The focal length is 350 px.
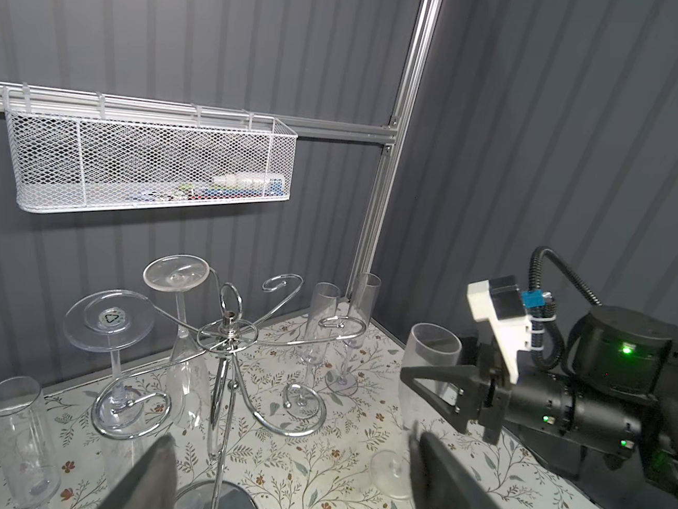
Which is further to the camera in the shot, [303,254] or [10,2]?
[303,254]

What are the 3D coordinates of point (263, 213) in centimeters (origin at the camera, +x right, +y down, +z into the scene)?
(-17.2, -8.5, 76.1)

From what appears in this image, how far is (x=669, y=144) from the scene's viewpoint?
593mm

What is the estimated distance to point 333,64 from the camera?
2.369 feet

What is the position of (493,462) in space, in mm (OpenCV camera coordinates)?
(276, 355, 682)

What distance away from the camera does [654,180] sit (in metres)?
0.611

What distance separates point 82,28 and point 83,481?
59.1 cm

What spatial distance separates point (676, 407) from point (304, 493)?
1.485 feet

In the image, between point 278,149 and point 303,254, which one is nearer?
point 278,149

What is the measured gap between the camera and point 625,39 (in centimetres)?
61.0

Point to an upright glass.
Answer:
(15, 426)

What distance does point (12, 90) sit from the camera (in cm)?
38.1

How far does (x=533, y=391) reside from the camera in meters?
0.370

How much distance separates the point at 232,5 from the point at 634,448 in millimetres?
715

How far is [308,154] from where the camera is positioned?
77.6 cm

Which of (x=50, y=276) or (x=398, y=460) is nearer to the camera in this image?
(x=50, y=276)

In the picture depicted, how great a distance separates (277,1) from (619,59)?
56.0cm

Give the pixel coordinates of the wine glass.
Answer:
(434, 350)

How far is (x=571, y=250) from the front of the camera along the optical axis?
700mm
